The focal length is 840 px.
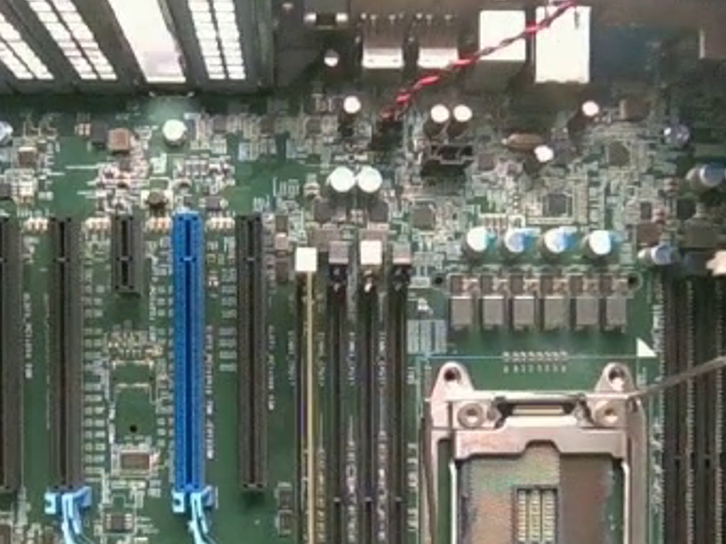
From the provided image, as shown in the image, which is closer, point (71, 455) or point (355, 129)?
point (71, 455)

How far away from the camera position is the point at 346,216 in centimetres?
29.1

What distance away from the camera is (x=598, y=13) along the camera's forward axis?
28.3 cm

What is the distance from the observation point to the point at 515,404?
284mm

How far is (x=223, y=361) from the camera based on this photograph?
0.922 ft

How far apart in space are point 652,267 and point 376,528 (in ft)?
0.427

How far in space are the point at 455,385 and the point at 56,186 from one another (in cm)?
15.1

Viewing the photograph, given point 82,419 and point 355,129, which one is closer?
point 82,419

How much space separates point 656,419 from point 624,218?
70 millimetres

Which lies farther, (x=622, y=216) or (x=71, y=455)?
(x=622, y=216)

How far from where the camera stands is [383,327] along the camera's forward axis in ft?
0.939

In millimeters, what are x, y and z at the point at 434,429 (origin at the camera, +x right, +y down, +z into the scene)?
(24, 54, 282)

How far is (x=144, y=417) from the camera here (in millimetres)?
277

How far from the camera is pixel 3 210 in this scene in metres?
0.282

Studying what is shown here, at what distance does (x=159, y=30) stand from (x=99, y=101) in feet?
0.179

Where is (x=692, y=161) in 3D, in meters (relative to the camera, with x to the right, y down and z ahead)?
(0.114, -0.038, 0.303)

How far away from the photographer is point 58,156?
0.936ft

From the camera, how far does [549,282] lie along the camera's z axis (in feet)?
0.961

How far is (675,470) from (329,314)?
130 millimetres

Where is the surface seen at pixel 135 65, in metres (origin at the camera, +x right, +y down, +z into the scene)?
(-0.071, -0.064, 0.269)

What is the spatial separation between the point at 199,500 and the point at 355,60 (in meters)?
0.154
